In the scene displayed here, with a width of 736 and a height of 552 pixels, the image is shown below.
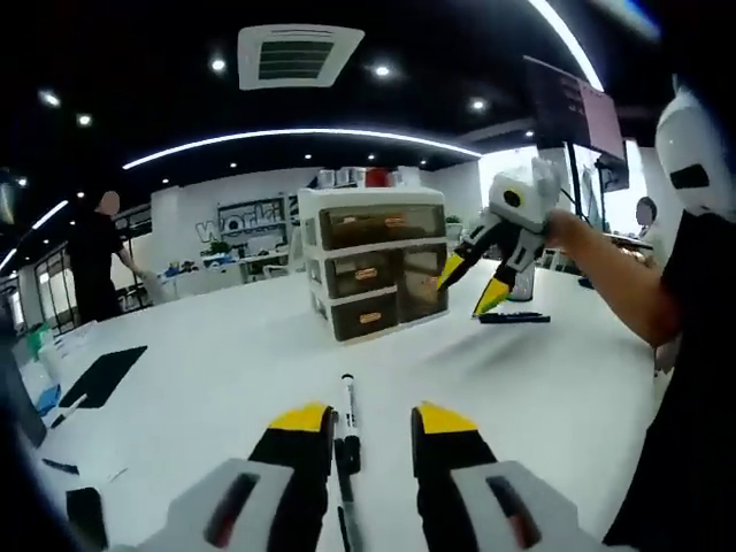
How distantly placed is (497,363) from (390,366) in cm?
14.1

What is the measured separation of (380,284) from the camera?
14.76 inches

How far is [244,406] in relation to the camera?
23.2 cm

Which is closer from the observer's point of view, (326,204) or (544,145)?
(326,204)

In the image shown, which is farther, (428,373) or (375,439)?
(428,373)

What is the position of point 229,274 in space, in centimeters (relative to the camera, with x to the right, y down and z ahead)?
(-160.2, -20.4, 236.5)

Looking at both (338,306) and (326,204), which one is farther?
(338,306)

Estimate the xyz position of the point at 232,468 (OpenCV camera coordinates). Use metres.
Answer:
(-0.042, 0.053, 0.049)

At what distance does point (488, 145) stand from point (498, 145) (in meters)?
0.236

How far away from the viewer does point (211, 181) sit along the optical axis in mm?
3891

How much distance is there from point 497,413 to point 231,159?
528.1 cm

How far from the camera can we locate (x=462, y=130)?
3.665m

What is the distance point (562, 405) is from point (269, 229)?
17.556 feet

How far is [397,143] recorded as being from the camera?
4.453 metres

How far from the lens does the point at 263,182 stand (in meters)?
4.470

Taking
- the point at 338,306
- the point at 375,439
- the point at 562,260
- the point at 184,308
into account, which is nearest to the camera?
the point at 375,439

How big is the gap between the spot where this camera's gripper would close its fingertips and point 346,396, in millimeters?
135

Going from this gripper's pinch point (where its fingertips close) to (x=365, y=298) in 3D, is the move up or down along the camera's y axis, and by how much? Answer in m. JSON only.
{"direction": "up", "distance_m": 0.042}

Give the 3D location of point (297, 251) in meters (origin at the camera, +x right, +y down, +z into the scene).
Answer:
(-0.617, -0.336, 1.888)

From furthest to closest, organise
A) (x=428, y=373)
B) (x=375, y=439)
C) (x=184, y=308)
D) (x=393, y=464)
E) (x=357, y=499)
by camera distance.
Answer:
1. (x=184, y=308)
2. (x=428, y=373)
3. (x=375, y=439)
4. (x=393, y=464)
5. (x=357, y=499)

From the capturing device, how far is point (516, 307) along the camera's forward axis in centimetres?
44.6

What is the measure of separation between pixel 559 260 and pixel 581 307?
81.32 inches

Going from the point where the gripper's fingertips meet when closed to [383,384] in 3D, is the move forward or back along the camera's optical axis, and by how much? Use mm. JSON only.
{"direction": "forward", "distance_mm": 145}

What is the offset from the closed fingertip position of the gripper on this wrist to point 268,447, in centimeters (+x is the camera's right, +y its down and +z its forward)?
(-3.5, 0.5, -5.7)

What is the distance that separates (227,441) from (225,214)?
5.289m

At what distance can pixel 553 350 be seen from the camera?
0.896ft

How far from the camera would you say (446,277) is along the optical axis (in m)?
0.274
